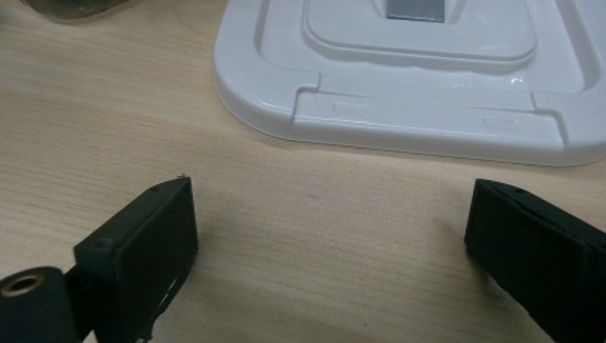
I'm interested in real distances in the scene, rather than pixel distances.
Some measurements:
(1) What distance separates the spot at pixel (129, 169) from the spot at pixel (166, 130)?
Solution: Approx. 2.0 cm.
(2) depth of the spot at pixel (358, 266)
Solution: Approx. 9.7 cm.
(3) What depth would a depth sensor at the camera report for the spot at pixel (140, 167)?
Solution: Approx. 11.3 cm.
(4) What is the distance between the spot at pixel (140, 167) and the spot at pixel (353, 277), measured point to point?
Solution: Approx. 8.4 cm.
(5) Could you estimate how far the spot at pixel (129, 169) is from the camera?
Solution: Approx. 11.2 cm.
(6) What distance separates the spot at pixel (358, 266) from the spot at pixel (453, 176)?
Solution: Approx. 4.9 cm.
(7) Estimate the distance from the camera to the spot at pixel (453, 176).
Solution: Approx. 11.2 cm.
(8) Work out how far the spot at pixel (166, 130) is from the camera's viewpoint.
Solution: Approx. 12.1 cm.
